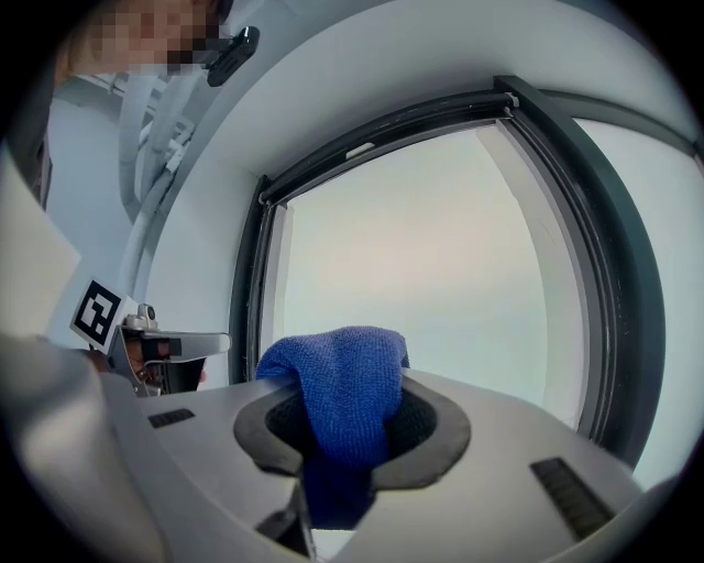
1. Need the closer of the point at <340, 247> and the point at <334, 429> to the camera. Reply in plain English.
Pretty sure it's the point at <334, 429>.
2. the depth at the blue cloth near <344, 397>? Reply in plain English.
I'd say 2.7 inches.
3. What's the depth of the point at <327, 187> in this frame? Reply in plain English.
It's 20.3 inches away.
4. Tell me how far into the scene the point at <339, 201> sits, measured from the camera. Reply in plain English.
It's roughly 18.7 inches from the lens.
5. i need the depth for the point at <278, 278>
Reply in plain English.
Roughly 21.0 inches.
6. How far away does the point at <384, 229> sit from the point where this was shot? Reply in plain English.
15.1 inches, roughly.
